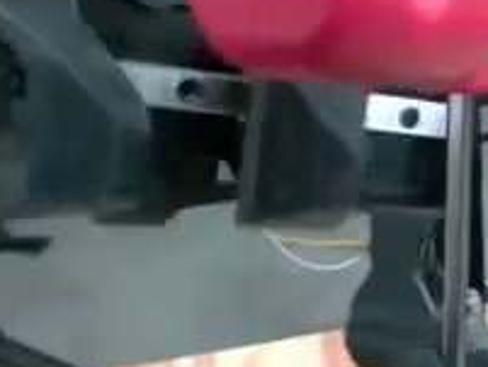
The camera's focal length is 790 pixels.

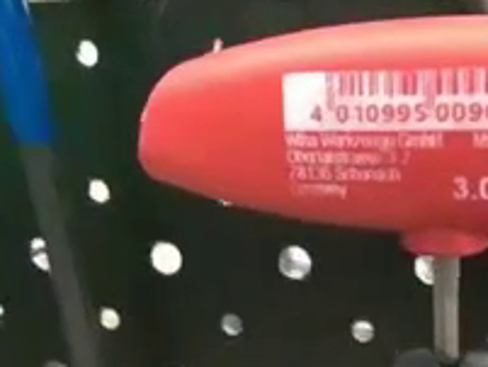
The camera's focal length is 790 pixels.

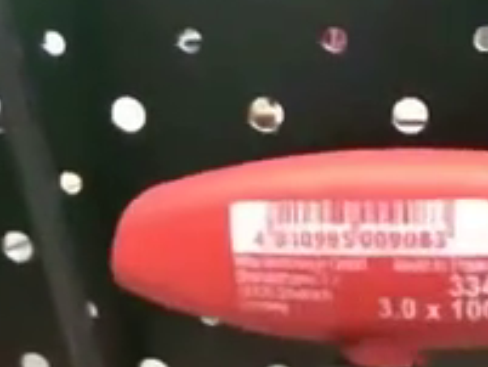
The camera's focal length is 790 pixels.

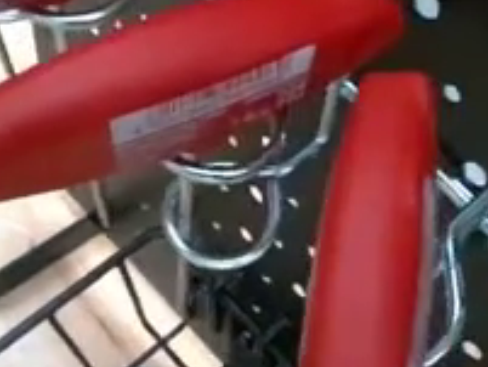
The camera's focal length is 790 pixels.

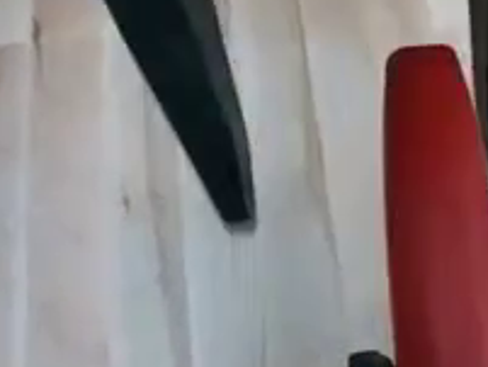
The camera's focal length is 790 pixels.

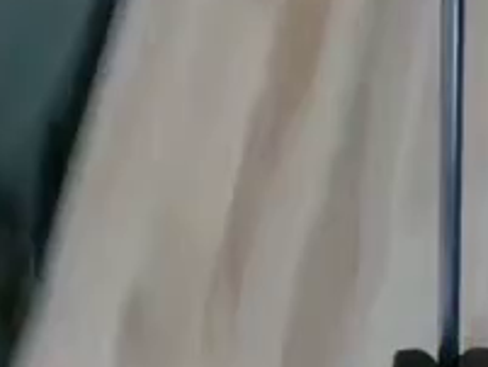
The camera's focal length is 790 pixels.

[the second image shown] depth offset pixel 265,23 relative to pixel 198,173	4 centimeters
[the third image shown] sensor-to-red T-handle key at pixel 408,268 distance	9 centimeters
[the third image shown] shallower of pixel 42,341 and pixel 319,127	pixel 319,127
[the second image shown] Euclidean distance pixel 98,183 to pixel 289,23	5 centimeters
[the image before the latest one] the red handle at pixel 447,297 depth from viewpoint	9 centimeters
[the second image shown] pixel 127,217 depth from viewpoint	15 centimeters
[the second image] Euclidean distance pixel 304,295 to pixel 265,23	5 centimeters
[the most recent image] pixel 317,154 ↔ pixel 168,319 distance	11 centimeters
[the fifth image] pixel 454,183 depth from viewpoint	10 centimeters
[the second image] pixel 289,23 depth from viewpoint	14 centimeters
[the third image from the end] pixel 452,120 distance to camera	15 centimeters
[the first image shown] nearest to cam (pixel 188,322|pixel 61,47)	pixel 61,47
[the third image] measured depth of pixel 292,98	14 centimeters
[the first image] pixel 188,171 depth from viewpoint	19 centimeters
